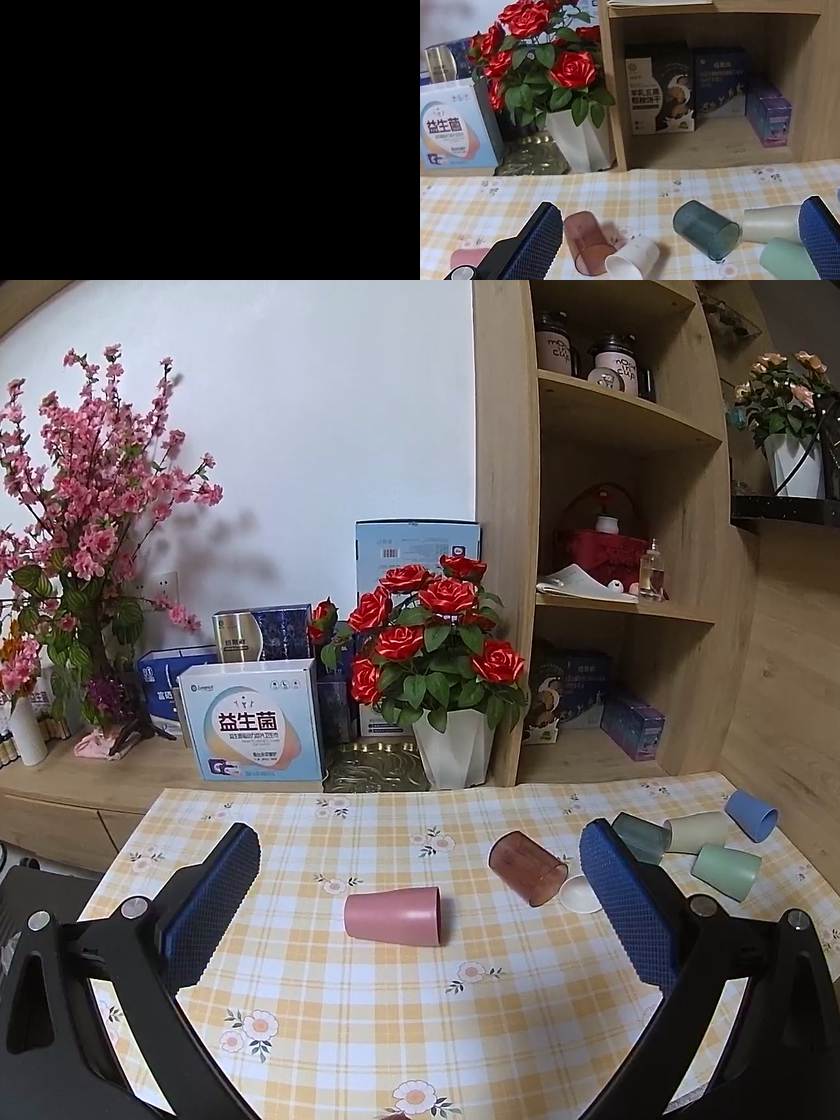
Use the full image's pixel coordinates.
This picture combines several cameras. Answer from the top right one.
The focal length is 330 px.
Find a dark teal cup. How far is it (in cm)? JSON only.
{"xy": [706, 229], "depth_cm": 47.6}
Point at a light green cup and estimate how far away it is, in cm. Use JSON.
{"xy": [790, 268], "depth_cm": 41.1}
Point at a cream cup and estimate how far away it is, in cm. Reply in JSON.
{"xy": [771, 223], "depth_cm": 48.5}
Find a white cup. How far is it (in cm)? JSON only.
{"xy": [633, 260], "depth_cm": 42.5}
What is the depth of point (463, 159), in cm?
76.1
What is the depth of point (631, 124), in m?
0.892
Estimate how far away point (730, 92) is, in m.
0.949
